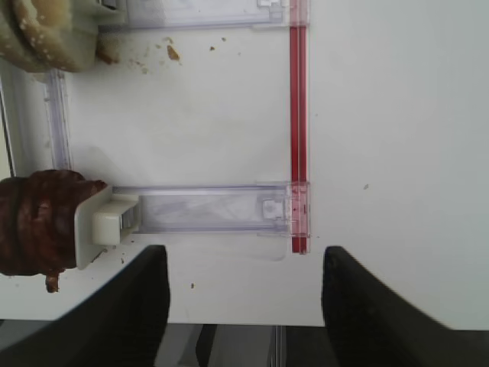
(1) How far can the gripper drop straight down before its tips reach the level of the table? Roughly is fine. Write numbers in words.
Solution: Five inches
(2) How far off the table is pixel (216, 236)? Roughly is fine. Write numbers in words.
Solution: Zero inches
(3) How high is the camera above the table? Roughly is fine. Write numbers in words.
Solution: Ten inches
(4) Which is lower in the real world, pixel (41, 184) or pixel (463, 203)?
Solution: Pixel (463, 203)
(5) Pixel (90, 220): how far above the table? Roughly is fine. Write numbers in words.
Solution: Two inches
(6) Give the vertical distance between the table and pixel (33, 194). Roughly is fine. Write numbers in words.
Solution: Two inches
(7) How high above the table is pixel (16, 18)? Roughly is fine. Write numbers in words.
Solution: Three inches
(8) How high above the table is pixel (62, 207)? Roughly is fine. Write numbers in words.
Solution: Two inches
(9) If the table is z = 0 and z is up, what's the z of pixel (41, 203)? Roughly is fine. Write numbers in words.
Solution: Two inches
